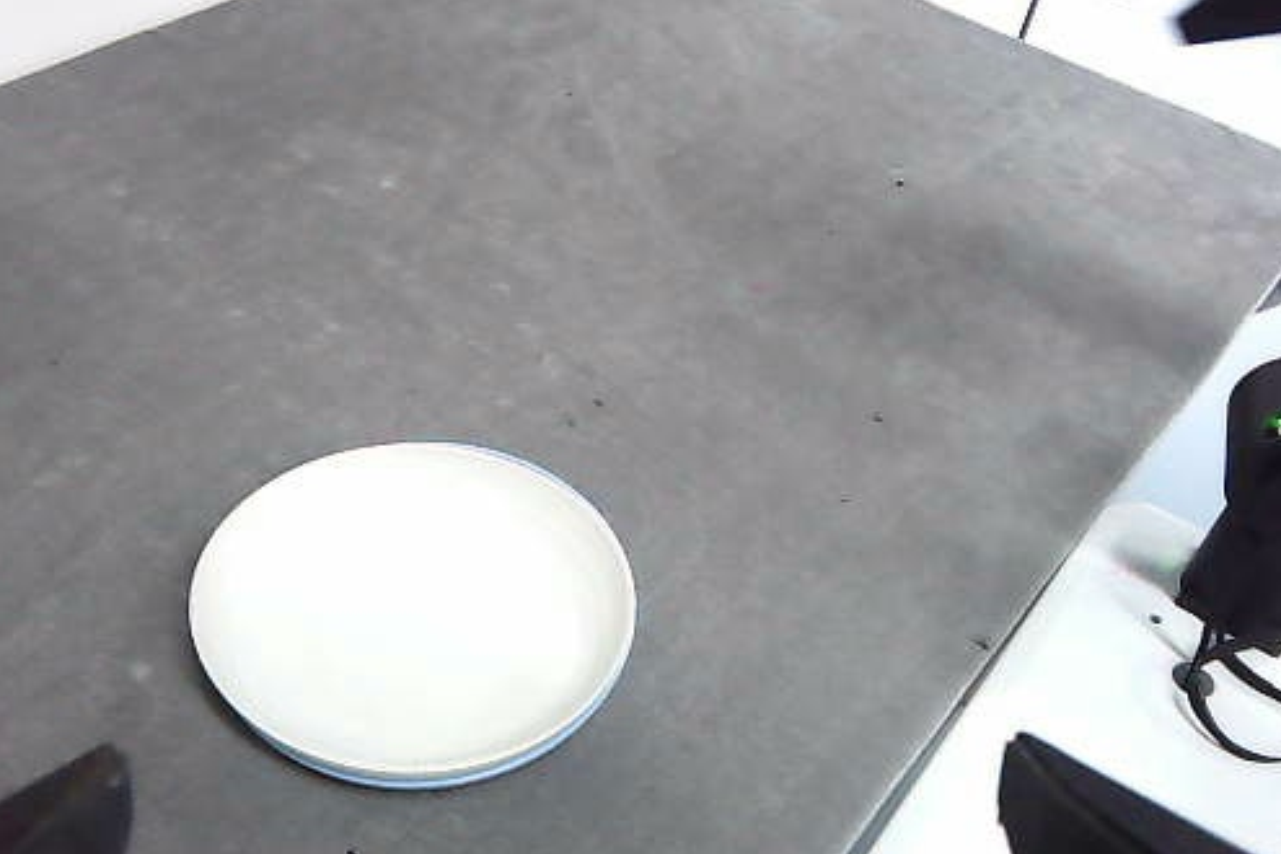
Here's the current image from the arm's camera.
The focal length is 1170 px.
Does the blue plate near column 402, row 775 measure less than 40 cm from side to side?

Yes.

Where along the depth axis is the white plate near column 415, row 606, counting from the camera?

57.3 cm.

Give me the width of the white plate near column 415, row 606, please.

20.9 cm.

